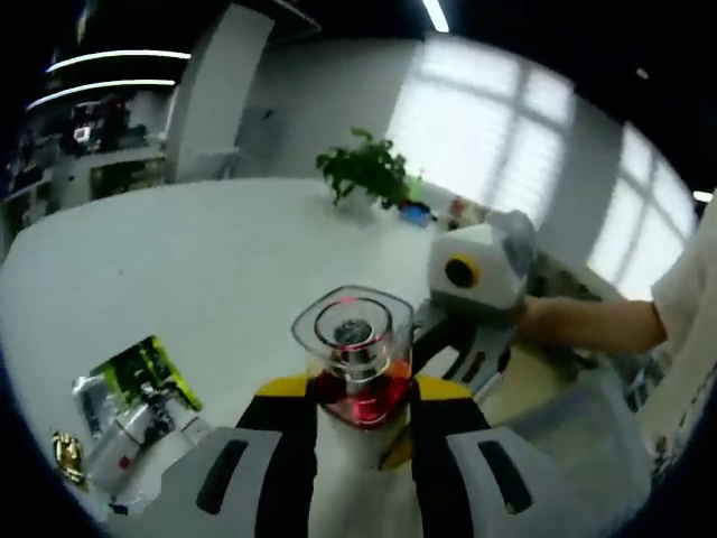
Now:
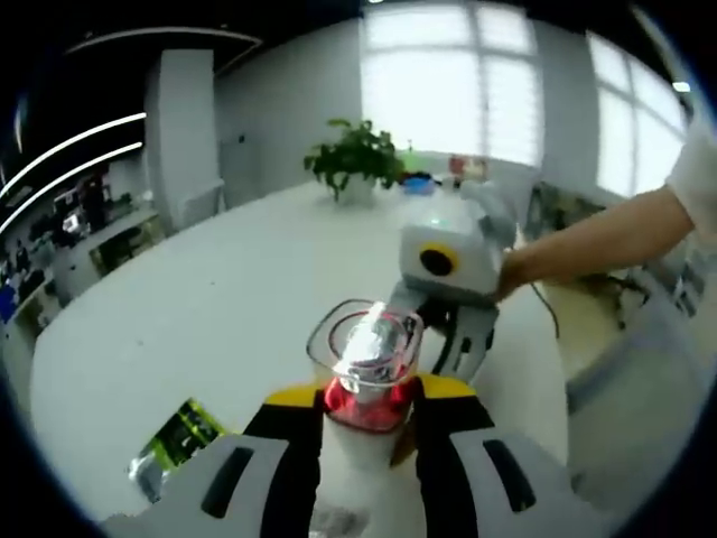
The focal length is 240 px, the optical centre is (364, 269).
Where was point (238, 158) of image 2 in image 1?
[257, 133]
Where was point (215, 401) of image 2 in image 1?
[178, 347]
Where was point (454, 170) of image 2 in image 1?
[452, 212]
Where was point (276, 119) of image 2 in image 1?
[305, 108]
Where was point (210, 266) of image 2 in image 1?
[203, 224]
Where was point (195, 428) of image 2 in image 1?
[150, 363]
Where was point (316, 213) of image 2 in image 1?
[314, 211]
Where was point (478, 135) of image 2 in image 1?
[487, 185]
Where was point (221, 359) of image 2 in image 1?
[191, 309]
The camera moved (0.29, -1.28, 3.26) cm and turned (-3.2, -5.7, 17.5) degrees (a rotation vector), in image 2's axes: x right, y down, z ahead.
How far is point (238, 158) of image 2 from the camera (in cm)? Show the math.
Match in image 1: (257, 133)
Lens distortion: too large to triangulate
Depth ≈ 282.7 cm
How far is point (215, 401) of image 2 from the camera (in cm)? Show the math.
Match in image 1: (178, 347)
Lens distortion: too large to triangulate
Depth ≈ 20.6 cm
